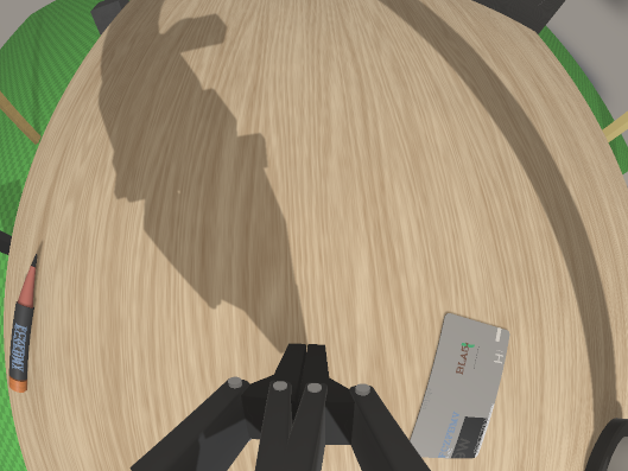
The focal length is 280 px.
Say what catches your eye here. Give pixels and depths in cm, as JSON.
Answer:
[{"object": "marker", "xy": [27, 325], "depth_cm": 10.5}, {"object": "card", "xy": [461, 389], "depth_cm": 12.7}]

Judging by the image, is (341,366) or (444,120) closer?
(341,366)

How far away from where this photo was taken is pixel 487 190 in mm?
173

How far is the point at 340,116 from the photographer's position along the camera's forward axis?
0.177 meters

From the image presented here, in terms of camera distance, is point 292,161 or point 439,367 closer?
point 439,367

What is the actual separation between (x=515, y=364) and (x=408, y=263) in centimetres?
10.4

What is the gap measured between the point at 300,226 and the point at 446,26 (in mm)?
321

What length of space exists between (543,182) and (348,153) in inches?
7.10

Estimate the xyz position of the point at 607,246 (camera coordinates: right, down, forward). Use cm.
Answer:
(30.7, 0.6, 17.9)

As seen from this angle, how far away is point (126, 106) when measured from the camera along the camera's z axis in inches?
6.58

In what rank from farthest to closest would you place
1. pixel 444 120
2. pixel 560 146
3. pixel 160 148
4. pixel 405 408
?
1. pixel 560 146
2. pixel 444 120
3. pixel 160 148
4. pixel 405 408

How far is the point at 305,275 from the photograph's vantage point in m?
0.141

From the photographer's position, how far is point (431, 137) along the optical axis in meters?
0.181

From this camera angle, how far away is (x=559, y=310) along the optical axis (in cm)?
15.0

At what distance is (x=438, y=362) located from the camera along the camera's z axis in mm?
132

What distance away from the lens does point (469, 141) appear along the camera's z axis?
7.31 inches

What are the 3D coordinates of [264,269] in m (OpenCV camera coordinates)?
(-0.025, 0.017, 0.140)

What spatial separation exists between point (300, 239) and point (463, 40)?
313mm
